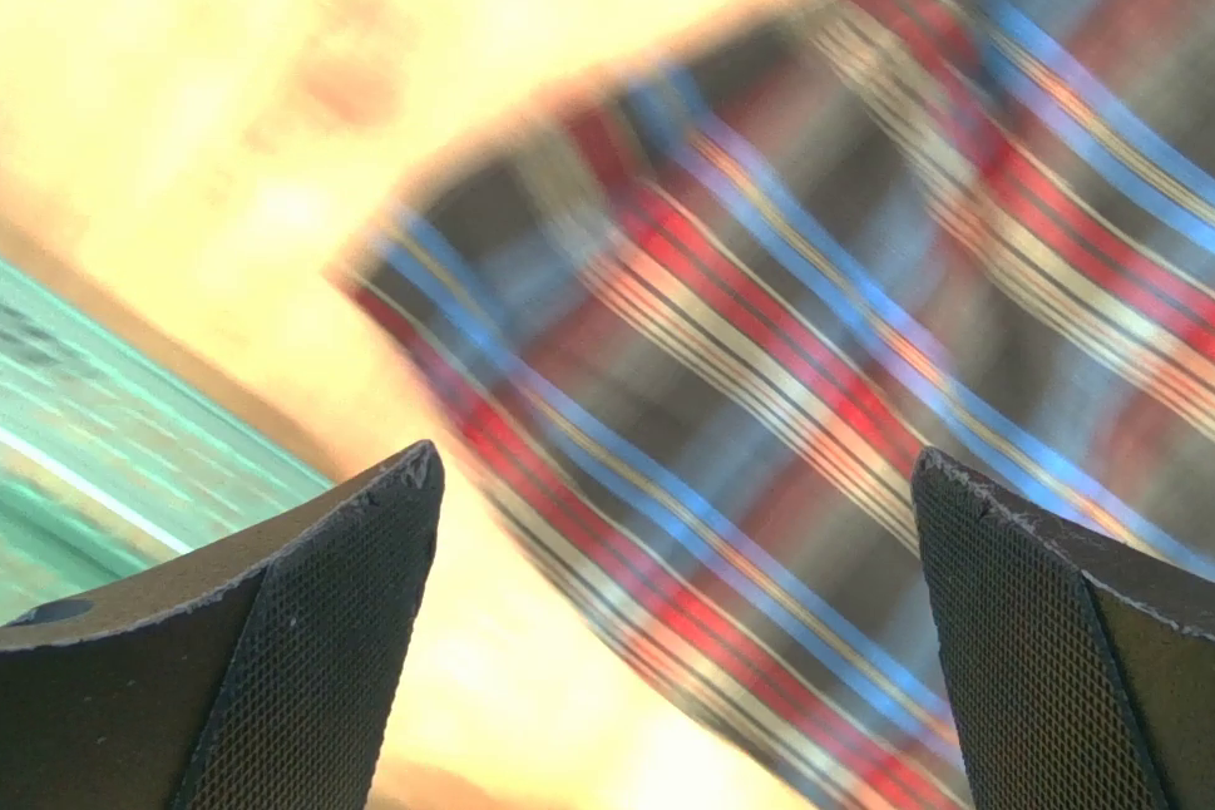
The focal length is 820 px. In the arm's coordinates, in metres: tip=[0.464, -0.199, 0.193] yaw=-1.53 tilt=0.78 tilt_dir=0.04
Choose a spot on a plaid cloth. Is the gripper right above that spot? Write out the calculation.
Plaid cloth: at (1033, 216)
Where the gripper would land: (677, 371)
Offset right in the picture ~ 0.142 m
Offset up in the picture ~ 0.064 m
Picture right, in the arm's axes = (cos(yaw), sin(yaw)) = (cos(-1.53), sin(-1.53)) = (0.041, -0.999)
Picture up, in the arm's axes = (-sin(yaw), cos(yaw)) = (0.999, 0.041)
Move = offset right * picture right + offset up * picture up = 0.142 * (0.041, -0.999) + 0.064 * (0.999, 0.041) = (0.070, -0.139) m
New position = tip + move = (0.464, -0.199) + (0.070, -0.139) = (0.534, -0.338) m
Length of the move = sqrt(0.070**2 + (-0.139)**2) = 0.156 m
Lined up (within 0.02 m)? 0.156 >= 0.02, so no
